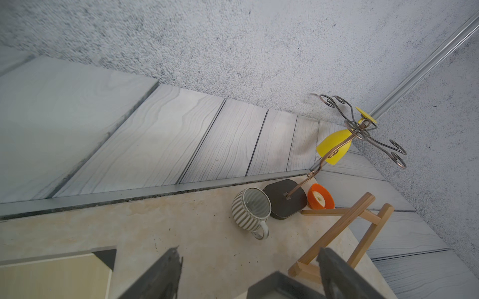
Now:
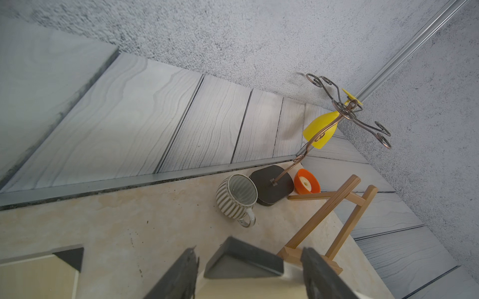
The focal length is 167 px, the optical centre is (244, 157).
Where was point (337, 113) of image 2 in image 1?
[351, 132]
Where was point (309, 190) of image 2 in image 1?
[323, 205]
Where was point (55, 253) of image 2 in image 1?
[94, 252]
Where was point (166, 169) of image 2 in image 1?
[186, 181]
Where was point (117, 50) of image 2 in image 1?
[158, 82]
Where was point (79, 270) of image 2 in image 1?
[112, 269]
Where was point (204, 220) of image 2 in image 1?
[220, 231]
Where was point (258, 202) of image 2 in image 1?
[271, 215]
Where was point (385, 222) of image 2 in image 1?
[405, 243]
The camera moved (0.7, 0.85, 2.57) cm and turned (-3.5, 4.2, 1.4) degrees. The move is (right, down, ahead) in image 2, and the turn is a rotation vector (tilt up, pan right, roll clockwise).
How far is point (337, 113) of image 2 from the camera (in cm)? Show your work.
Match in image 1: (351, 132)
Lens distortion: small
With the camera's turn undone = (351, 132) rotated by (3.5, -4.2, -1.4) degrees = (335, 120)
Disparity in y = 120 − 113 = 7 px, too small to triangulate
Estimated depth ≈ 50.8 cm
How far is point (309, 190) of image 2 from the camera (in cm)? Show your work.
Match in image 1: (323, 205)
Lens distortion: small
With the camera's turn undone = (323, 205) rotated by (3.5, -4.2, -1.4) degrees = (308, 191)
Disparity in x = 308 − 309 = -1 px, too small to triangulate
Estimated depth ≈ 61.5 cm
